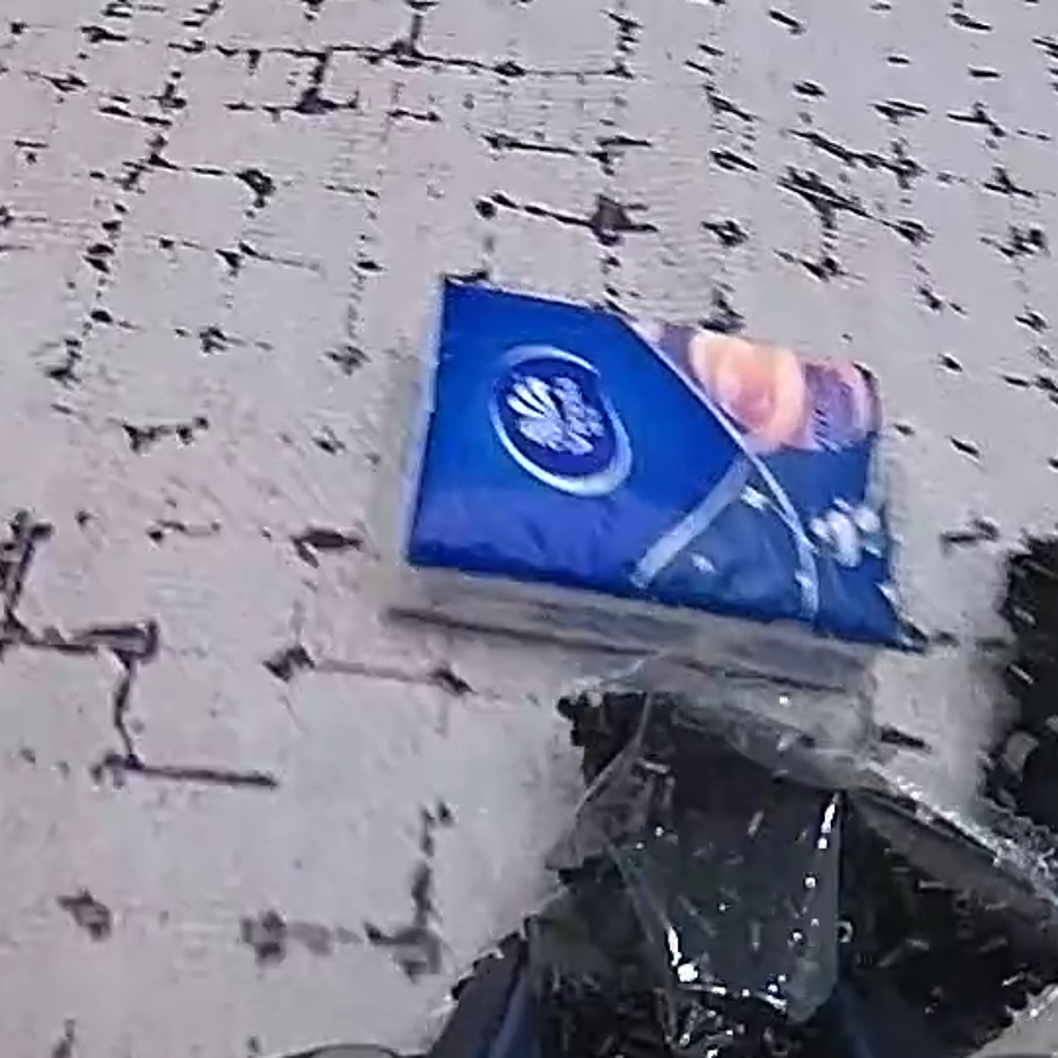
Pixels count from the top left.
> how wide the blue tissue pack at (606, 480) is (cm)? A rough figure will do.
7
